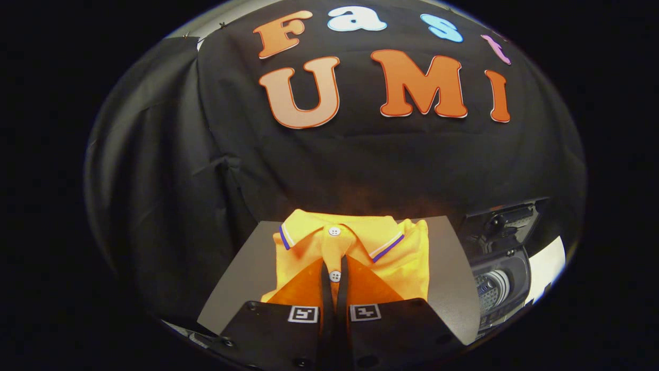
distance from the spot at (332,75) to the grey worktop @ (240,279) is roughly seventy-two centimetres
How much farther the grey worktop @ (240,279) is than the spot at (372,310) from the camera: seventeen centimetres.
The distance between the lens and the spot at (356,60) is forty-five centimetres.
Out of the spot at (273,258) and the spot at (256,287), the one further from the camera is the spot at (273,258).
In camera coordinates, the spot at (332,75) has a depth of forty-nine centimetres.
